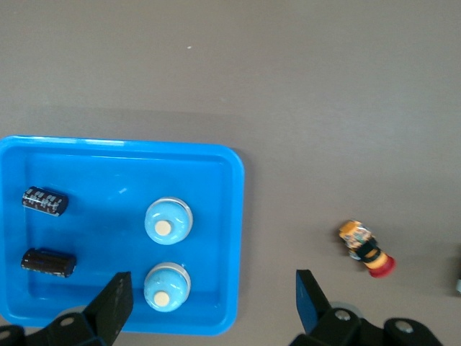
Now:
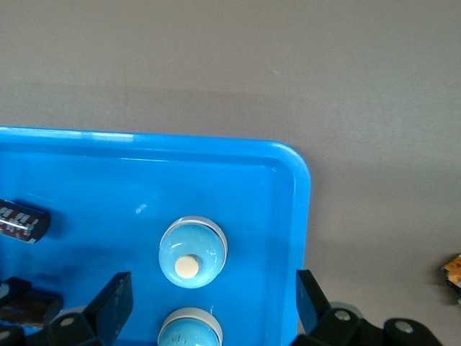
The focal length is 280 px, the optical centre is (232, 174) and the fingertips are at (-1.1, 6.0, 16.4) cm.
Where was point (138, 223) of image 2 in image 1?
[130, 202]
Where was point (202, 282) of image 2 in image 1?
[174, 240]
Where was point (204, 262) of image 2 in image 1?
[175, 225]
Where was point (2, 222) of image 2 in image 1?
[37, 201]
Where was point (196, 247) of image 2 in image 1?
[169, 216]
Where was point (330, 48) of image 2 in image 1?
[259, 83]
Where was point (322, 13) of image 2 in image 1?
[252, 60]
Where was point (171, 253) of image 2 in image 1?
[153, 220]
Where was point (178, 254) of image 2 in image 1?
[157, 220]
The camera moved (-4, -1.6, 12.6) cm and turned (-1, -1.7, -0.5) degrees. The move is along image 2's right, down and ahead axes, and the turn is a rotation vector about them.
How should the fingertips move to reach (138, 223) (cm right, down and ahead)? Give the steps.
Same point in image 1: (130, 202)
Lens distortion: small
Corrected for the turn = (130, 202) rotated by (1, 1.7, 0.5) degrees = (139, 196)
Shift in y = 196 - 223 = -27 px
Pixels from centre = 196 - 174 = 22 px
Depth = (focal length * move down - pixels from centre * move ahead) / shift = (280 * (-1.6) - 22 * 12.6) / (-27) = (-448 - 277.2) / (-27) = -725.2 / (-27) = 26.9 cm
Right of the camera = (x - centre x) * depth / focal length = (138 - 232) * 26.9 / 280 = -9.0 cm
Down from the camera = (y - centre y) * depth / focal length = (223 - 174) * 26.9 / 280 = 4.7 cm
Offset = (right, down, depth) - fingertips = (-9.0, 4.7, 26.9) - (-1.1, 6.0, 16.4) = (-7.9, -1.3, 10.5) cm
Between the fingers? no
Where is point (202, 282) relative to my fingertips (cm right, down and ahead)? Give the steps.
Same point in image 1: (174, 240)
Lens distortion: small
Corrected for the turn = (174, 240) rotated by (1, 1.7, 0.5) degrees = (182, 234)
Shift in y = 234 - 282 = -48 px
Pixels from centre = 234 - 174 = 60 px
Depth = (focal length * move down - pixels from centre * move ahead) / shift = (280 * (-1.6) - 60 * 12.6) / (-48) = (-448 - 756) / (-48) = -1204 / (-48) = 25.1 cm
Right of the camera ~ -2.6 cm
Down from the camera ~ 9.8 cm
Offset = (right, down, depth) - fingertips = (-2.6, 9.8, 25.1) - (-1.1, 6.0, 16.4) = (-1.5, 3.8, 8.7) cm
Between the fingers? no
